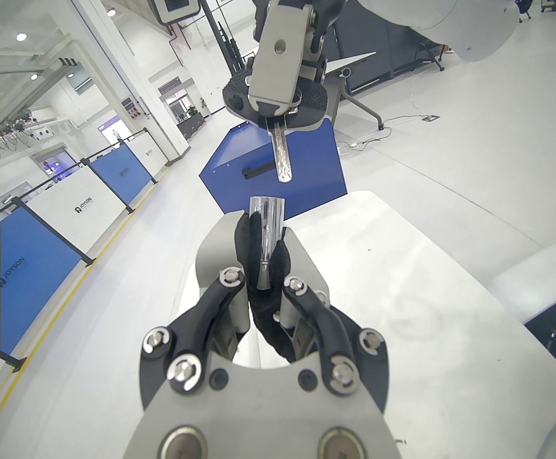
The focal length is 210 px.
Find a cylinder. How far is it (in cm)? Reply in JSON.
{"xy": [271, 207], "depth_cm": 11.8}
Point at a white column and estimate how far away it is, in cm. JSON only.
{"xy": [99, 47], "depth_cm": 383.6}
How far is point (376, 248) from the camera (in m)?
0.431
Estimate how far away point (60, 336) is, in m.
1.849
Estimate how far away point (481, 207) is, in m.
1.078
